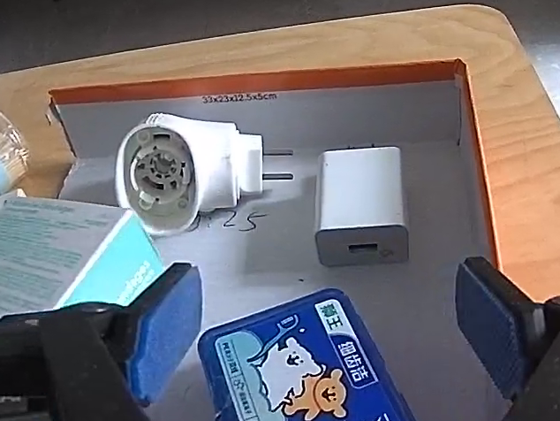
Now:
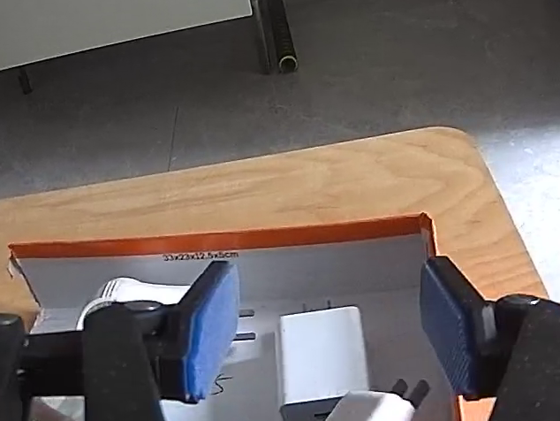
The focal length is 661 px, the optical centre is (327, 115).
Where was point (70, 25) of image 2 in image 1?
out of view
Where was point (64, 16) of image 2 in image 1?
out of view
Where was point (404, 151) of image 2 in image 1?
[439, 24]
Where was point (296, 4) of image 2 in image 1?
out of view
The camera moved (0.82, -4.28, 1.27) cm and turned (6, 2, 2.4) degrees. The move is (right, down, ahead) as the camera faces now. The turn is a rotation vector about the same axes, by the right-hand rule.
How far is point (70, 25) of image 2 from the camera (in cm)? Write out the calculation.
Same point in image 1: out of view, so can't triangulate
Estimated depth ≈ 118.6 cm
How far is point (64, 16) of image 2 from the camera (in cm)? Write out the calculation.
Same point in image 1: out of view, so can't triangulate
Estimated depth ≈ 117.6 cm
